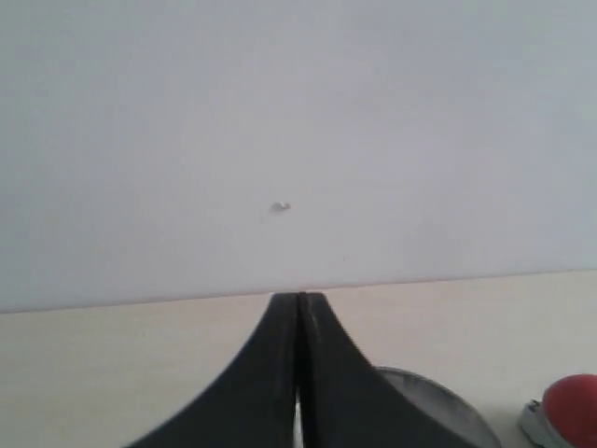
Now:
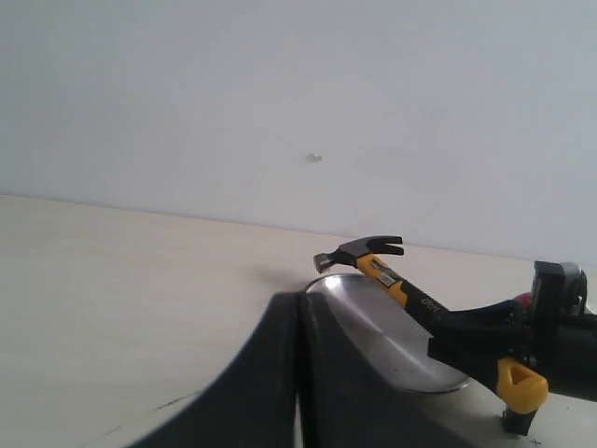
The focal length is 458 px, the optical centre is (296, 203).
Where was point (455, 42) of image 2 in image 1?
[452, 38]
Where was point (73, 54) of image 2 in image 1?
out of view
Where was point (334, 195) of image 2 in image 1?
[312, 246]
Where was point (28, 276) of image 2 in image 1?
out of view
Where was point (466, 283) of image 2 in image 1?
[489, 340]
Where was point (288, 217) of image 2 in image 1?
[259, 281]
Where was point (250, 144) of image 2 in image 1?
[193, 207]
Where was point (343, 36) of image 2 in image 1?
[298, 53]
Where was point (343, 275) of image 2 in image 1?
hidden
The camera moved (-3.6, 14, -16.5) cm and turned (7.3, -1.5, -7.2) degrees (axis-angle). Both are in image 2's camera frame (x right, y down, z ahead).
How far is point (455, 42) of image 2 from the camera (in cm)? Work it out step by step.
Same point in image 1: (452, 38)
Lens distortion: small
Corrected for the turn = (452, 38) rotated by (-7.3, 1.5, 7.2) degrees = (475, 121)
Parallax in y = 121 - 42 = 79 px
Pixels from centre = 121 - 203 = -82 px
Depth = (focal length * move down - pixels from centre * move ahead) / parallax = (458 * 14 - (-82) * (-16.5)) / 79 = (6412 - 1353) / 79 = 5059 / 79 = 64.0 cm
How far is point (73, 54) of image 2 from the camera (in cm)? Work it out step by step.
Same point in image 1: out of view, so can't triangulate
Depth ≈ 58.3 cm
